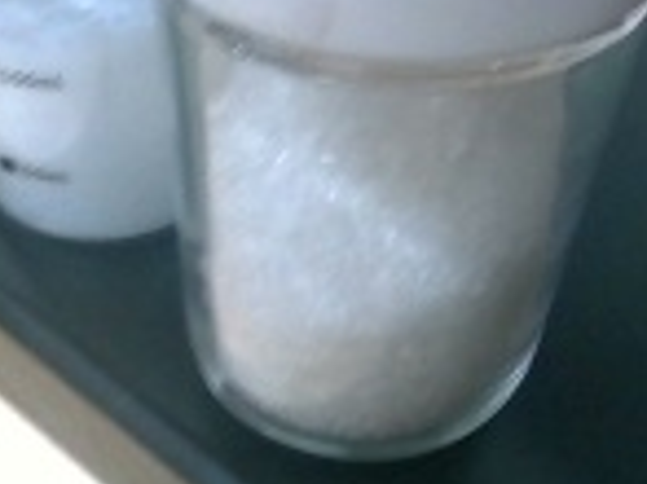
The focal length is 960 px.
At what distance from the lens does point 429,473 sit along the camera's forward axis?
16.2 centimetres

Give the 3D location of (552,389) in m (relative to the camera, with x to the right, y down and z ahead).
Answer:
(0.041, 0.027, 0.175)

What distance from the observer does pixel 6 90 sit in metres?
0.169

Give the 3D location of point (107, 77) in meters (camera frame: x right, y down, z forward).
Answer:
(-0.038, -0.028, 0.168)

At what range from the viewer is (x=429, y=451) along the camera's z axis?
16.4 cm

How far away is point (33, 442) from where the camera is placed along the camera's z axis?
181mm

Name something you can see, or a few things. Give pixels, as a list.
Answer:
- clear jar [55, 59]

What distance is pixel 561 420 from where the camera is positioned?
0.557 ft

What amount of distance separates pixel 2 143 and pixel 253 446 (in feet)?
0.243

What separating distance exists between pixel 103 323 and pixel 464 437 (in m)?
0.071

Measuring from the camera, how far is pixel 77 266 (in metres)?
0.190

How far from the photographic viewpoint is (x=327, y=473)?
0.161 meters

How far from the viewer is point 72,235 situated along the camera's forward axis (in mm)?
191
